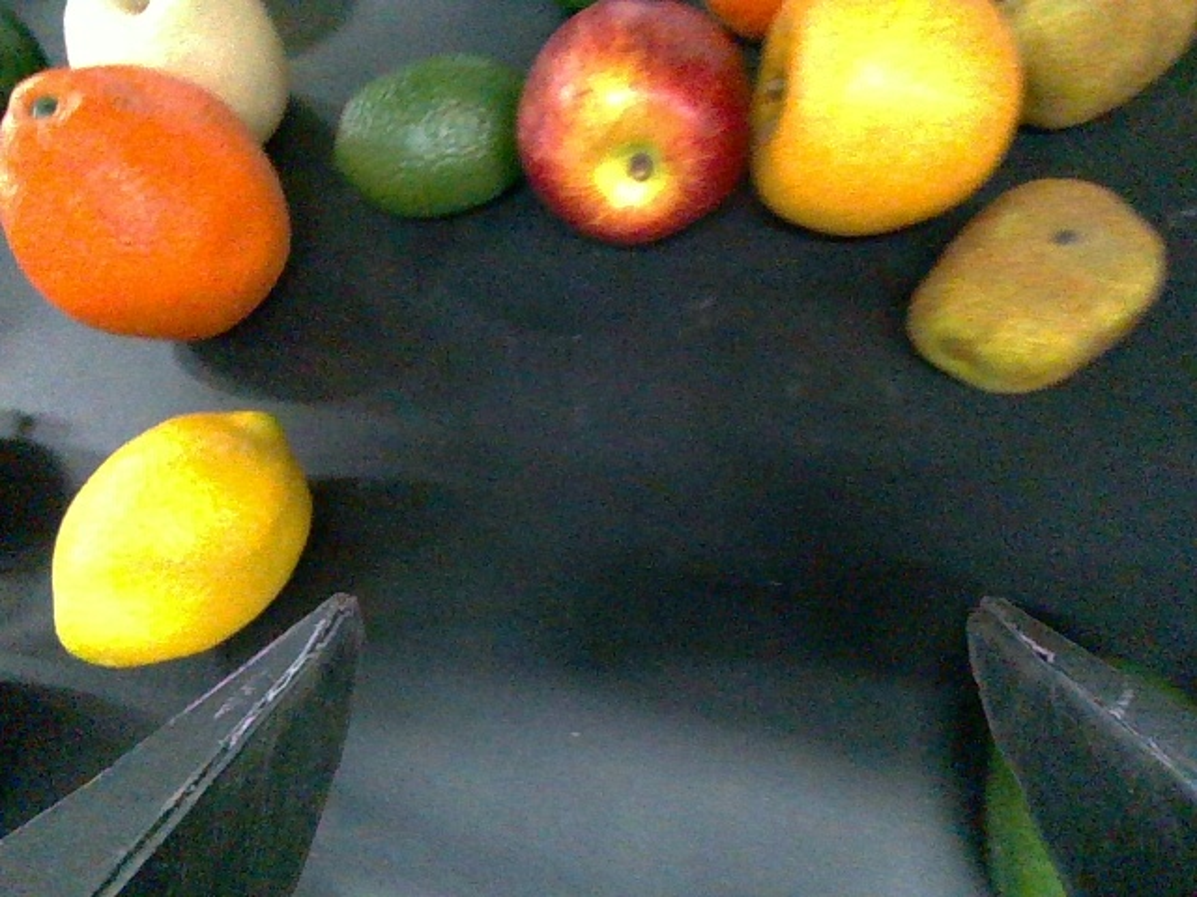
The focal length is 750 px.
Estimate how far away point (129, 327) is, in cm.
26.4
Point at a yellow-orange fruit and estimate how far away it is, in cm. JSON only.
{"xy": [881, 101], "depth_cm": 21.4}
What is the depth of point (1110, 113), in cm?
26.4
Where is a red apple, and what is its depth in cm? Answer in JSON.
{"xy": [636, 114], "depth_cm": 22.9}
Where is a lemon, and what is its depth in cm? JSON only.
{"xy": [180, 539], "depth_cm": 21.0}
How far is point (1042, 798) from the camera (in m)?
0.088
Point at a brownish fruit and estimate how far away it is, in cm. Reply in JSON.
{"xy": [1040, 281], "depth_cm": 20.6}
